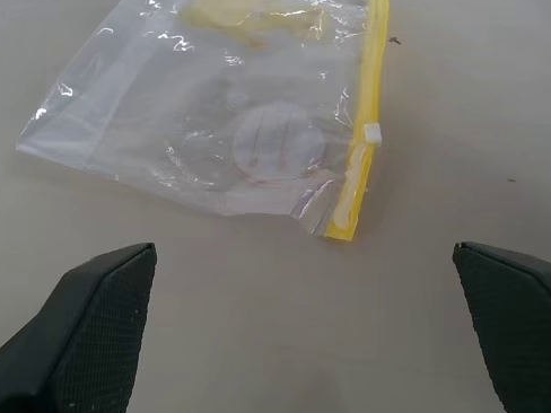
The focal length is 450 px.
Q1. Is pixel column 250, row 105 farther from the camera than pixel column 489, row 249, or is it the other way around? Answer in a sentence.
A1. Out of pixel column 250, row 105 and pixel column 489, row 249, the one further from the camera is pixel column 250, row 105.

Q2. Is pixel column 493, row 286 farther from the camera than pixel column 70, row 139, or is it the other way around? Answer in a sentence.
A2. Out of pixel column 493, row 286 and pixel column 70, row 139, the one further from the camera is pixel column 70, row 139.

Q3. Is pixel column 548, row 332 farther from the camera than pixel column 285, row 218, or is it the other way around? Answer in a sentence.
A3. Out of pixel column 548, row 332 and pixel column 285, row 218, the one further from the camera is pixel column 285, row 218.

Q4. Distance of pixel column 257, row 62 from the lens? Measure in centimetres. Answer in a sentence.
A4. Looking through the camera, pixel column 257, row 62 is about 24.2 centimetres away.

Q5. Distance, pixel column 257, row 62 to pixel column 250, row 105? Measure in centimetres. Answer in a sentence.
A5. In the real scene, pixel column 257, row 62 and pixel column 250, row 105 are separated by 3.8 centimetres, point to point.

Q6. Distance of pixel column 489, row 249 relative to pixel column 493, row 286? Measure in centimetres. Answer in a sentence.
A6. From pixel column 493, row 286 to pixel column 489, row 249 it is 0.9 centimetres.

